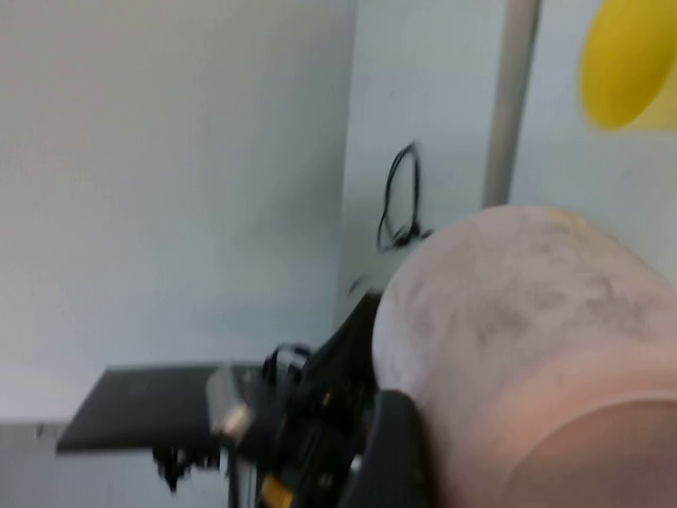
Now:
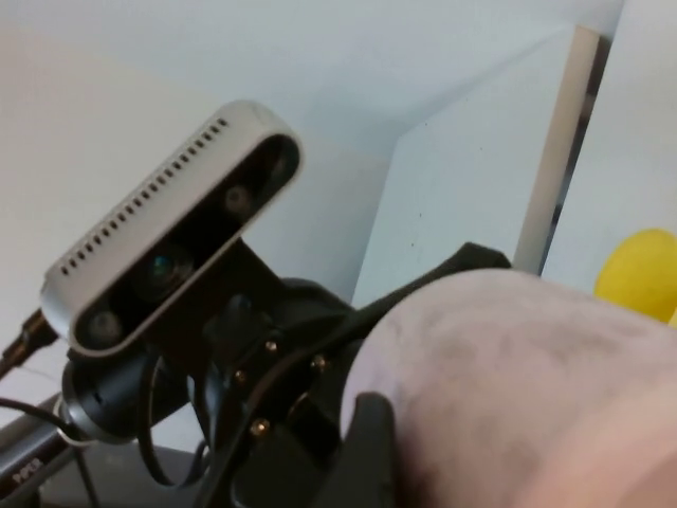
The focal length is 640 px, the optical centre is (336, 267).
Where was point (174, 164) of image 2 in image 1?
moved
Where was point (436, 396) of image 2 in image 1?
moved
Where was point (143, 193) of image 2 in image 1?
moved
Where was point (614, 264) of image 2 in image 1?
[588, 37]
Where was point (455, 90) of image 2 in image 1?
out of view
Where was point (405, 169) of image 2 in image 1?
[367, 17]
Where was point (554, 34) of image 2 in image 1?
out of view
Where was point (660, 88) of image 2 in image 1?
out of view
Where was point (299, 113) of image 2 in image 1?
out of view
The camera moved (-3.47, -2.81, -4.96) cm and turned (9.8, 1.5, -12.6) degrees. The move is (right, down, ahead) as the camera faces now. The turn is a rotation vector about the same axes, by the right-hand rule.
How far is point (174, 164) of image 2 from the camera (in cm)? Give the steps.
Same point in image 1: it moved, so can't triangulate
Depth ≈ 20.5 cm
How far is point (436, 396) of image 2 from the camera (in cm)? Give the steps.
Same point in image 1: it moved, so can't triangulate
Depth ≈ 10.2 cm
